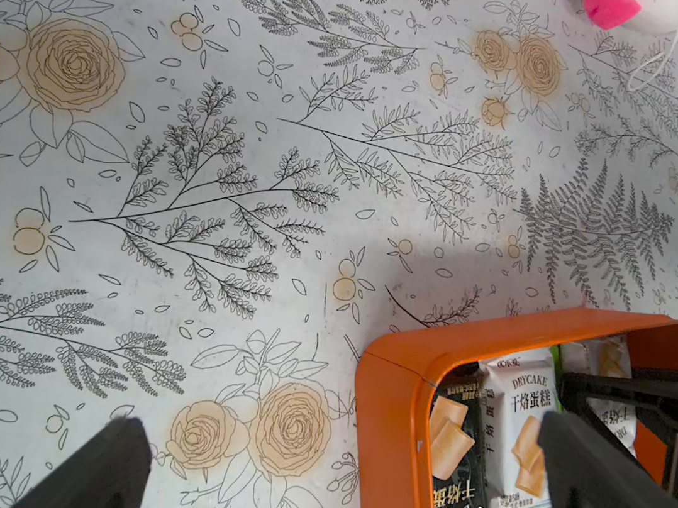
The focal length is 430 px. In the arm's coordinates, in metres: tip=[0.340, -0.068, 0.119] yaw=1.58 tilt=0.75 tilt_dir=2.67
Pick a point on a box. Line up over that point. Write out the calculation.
Box: pixel (391, 434)
Spot straight below the gripper: (242, 353)
Gap right in the image ≈ 0.057 m
Gap up in the image ≈ -0.030 m
Image right, in the arm's axes = (cos(yaw), sin(yaw)) = (cos(1.58), sin(1.58)) = (-0.009, 1.000)
Image up, in the arm's axes = (-sin(yaw), cos(yaw)) = (-1.000, -0.009)
Move = gap right × image right + gap up × image up = 0.057 × (-0.009, 1.000) + (-0.030) × (-1.000, -0.009) = (0.029, 0.057) m
Goal = tip + move = (0.340, -0.068) + (0.029, 0.057) = (0.369, -0.011) m
Length of the move = √(0.029² + 0.057²) = 0.064 m
Lined up before moving (within 0.02 m)? 0.064 ≥ 0.02, so no
